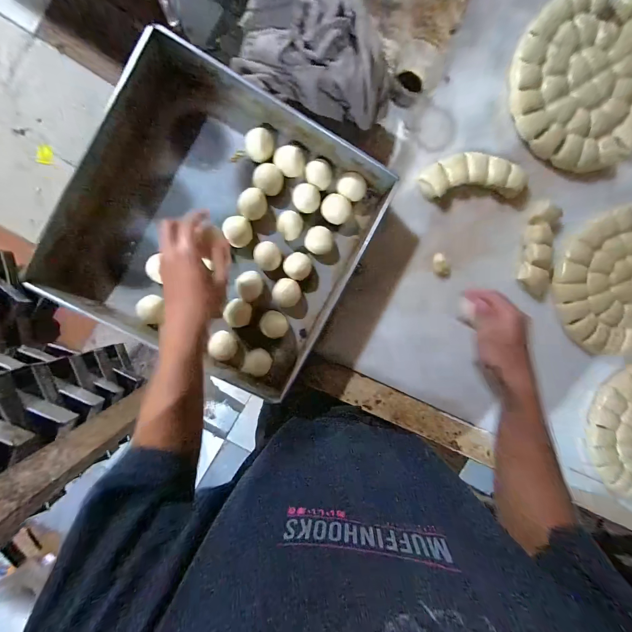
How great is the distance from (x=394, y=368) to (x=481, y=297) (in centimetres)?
23.3

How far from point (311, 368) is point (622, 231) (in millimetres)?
661

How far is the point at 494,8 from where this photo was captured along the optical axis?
0.536 m

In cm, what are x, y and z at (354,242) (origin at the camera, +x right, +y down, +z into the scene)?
(7.0, -13.4, 51.8)

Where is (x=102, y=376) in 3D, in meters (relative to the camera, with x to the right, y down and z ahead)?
(-0.909, 0.258, 1.211)

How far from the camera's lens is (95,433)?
0.836 metres

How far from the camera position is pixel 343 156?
0.470m

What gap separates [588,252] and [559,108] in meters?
0.274

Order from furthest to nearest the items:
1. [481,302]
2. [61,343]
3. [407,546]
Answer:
1. [61,343]
2. [481,302]
3. [407,546]

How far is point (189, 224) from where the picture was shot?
1.150ft

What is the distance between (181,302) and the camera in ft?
1.088

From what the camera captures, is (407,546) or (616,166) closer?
(407,546)

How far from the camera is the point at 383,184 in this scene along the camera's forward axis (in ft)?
1.533

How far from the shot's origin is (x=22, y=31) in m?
1.261

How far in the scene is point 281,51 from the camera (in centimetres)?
39.6

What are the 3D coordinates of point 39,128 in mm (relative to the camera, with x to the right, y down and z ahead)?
(-1255, -849, 1292)

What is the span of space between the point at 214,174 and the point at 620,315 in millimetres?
811

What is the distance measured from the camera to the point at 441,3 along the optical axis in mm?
521

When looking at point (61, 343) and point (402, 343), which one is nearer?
point (402, 343)

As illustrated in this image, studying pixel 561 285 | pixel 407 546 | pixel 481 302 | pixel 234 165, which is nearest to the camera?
pixel 407 546

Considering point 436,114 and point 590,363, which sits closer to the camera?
point 436,114

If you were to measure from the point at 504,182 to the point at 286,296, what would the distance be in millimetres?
450

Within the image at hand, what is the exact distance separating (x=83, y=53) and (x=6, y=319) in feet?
4.012
